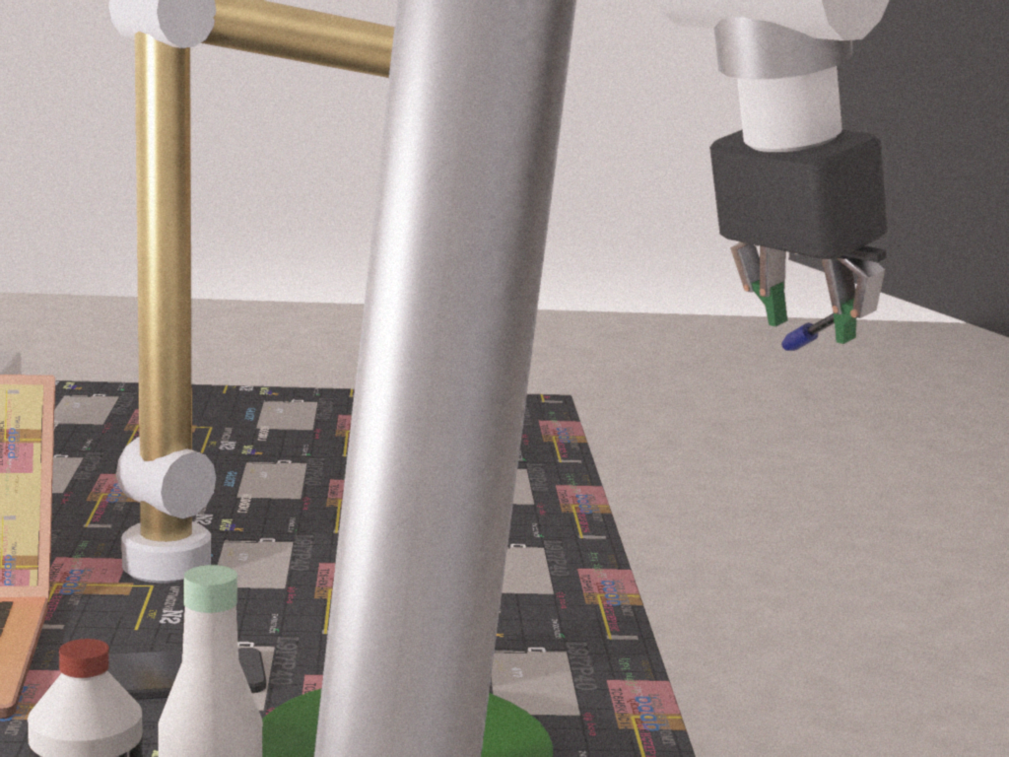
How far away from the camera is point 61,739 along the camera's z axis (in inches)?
41.23

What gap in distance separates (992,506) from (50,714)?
3.09 metres

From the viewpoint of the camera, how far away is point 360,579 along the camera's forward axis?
78.6cm

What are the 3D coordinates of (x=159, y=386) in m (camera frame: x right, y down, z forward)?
(-0.308, 0.007, 1.527)

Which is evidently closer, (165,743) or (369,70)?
(165,743)

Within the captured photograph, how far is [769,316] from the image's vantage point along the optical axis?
3.643ft

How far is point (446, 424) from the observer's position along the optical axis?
764 mm

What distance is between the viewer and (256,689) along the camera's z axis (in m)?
1.35

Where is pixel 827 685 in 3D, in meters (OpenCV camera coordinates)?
(0.543, 0.516, 2.880)

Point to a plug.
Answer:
(806,333)

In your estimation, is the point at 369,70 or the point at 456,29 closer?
the point at 456,29

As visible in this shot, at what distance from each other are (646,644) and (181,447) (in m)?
0.45

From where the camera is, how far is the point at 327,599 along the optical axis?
5.057 feet

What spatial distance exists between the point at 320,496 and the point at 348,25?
52.3cm

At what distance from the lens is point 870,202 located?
1.02 metres

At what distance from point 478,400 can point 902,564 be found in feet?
9.27

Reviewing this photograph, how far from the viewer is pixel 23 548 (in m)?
1.49

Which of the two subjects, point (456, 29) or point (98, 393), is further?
point (98, 393)
